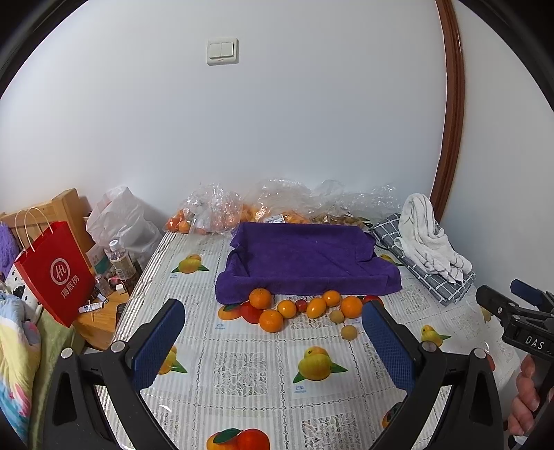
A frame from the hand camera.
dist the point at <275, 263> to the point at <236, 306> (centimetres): 14.3
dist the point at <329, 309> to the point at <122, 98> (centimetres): 83.9
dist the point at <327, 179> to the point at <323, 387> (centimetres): 56.9
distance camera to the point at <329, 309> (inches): 14.9
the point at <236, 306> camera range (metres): 0.378
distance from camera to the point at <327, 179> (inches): 25.0
